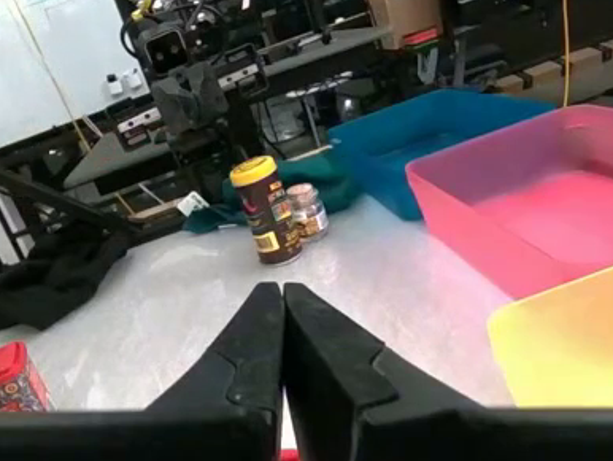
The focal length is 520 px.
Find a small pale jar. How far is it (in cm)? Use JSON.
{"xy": [307, 210], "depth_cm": 57.9}
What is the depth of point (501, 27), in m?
2.395
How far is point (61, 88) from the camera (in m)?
3.028
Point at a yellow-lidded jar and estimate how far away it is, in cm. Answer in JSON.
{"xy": [259, 205], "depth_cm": 53.3}
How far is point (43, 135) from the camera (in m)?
3.078
